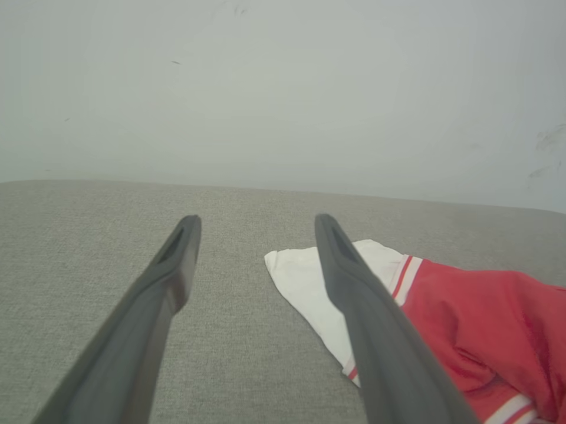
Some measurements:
The garment at pixel (481, 318) has a depth from the camera of 21.6 cm.
When point (496, 366) and point (154, 84) are compared by distance to the camera, the closer is point (496, 366).
In this image, point (148, 162) is behind point (13, 288) by roughly 34.8 cm.
The depth at point (177, 58) is 49.2 cm.
The distance between the lens and point (232, 258) is 30.1 cm.
Looking through the camera, point (305, 55) is about 51.8 cm away.
From point (496, 366) to point (13, 288) it is 37.8 cm.
